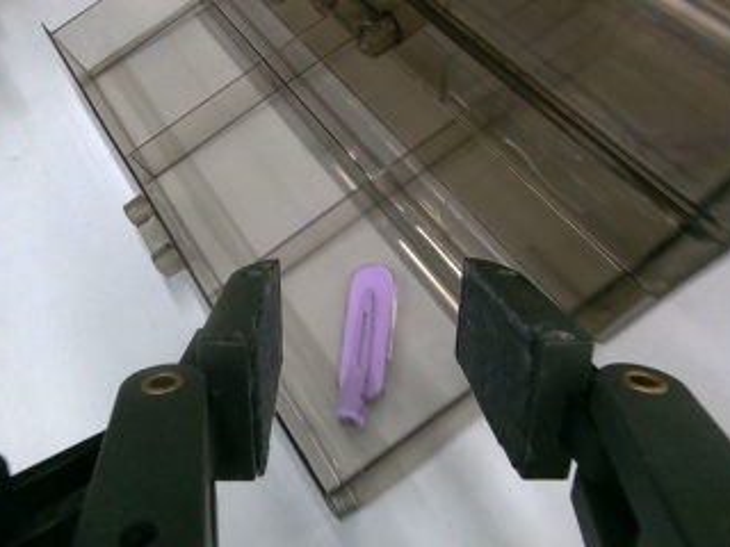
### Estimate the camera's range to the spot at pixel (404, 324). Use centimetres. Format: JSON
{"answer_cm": 16.6}

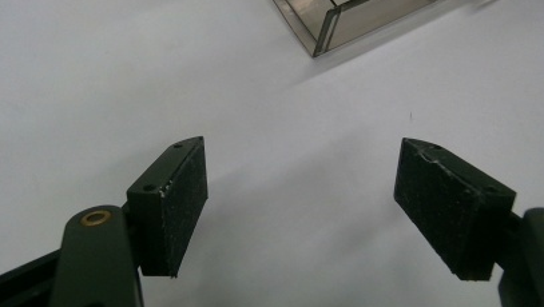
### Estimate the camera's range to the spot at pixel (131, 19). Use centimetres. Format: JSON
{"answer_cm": 15.2}

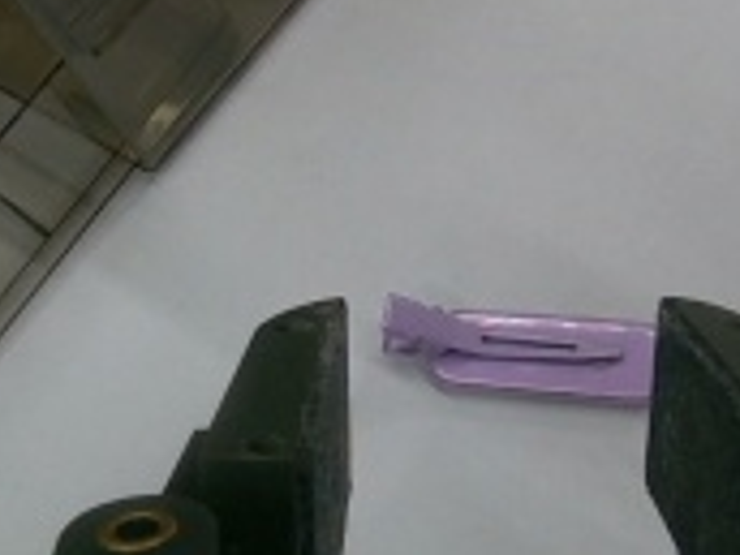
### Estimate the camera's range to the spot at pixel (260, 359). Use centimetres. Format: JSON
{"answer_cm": 9.1}

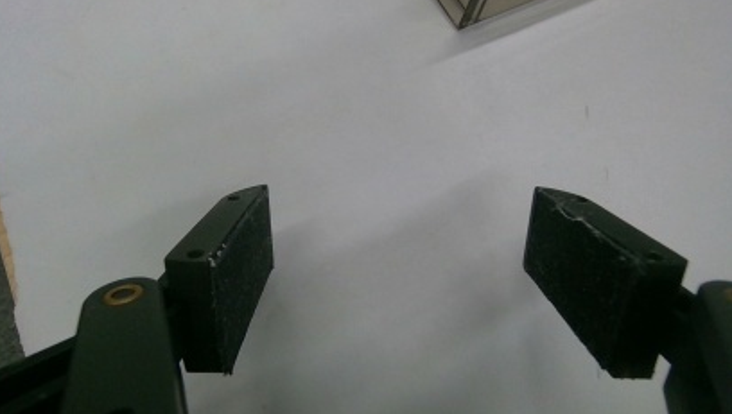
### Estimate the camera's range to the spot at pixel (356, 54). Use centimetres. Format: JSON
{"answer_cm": 14.2}

